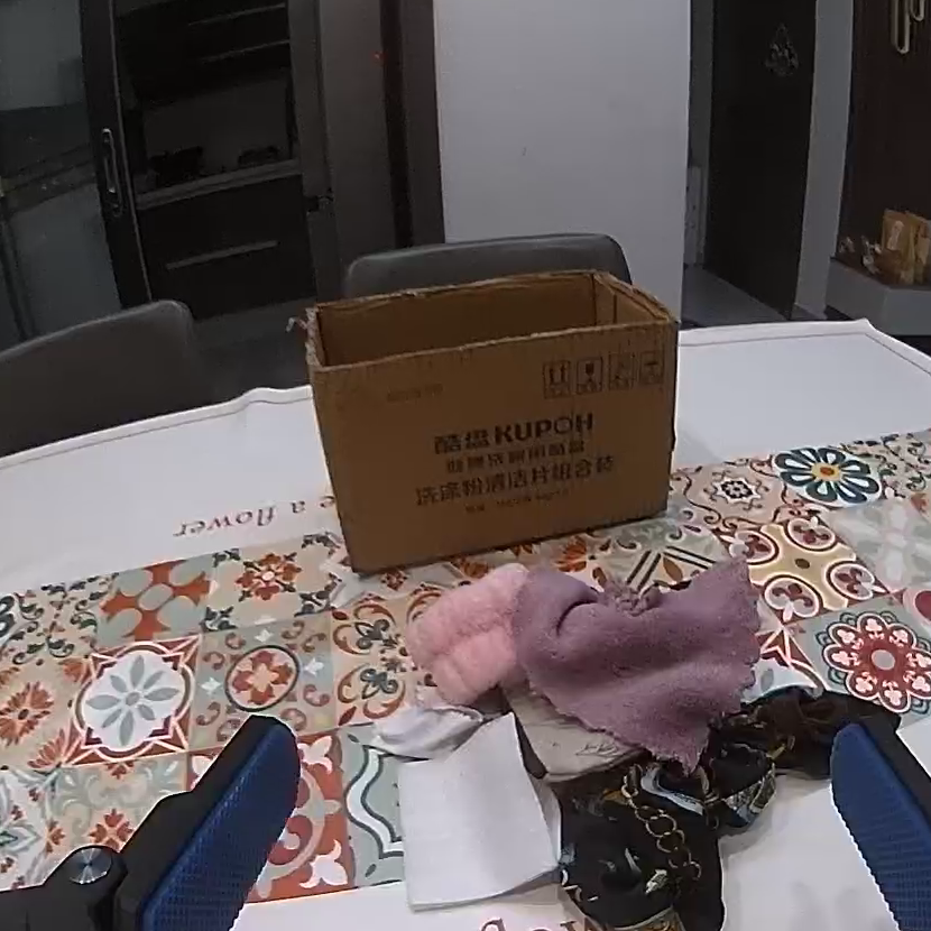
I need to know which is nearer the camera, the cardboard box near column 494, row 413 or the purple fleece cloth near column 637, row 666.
The purple fleece cloth, it seems.
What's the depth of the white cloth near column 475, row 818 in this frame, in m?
Close to 0.304 m.
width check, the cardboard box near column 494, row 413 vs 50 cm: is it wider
no
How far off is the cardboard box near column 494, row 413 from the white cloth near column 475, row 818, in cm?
Around 23.4 cm, point to point.
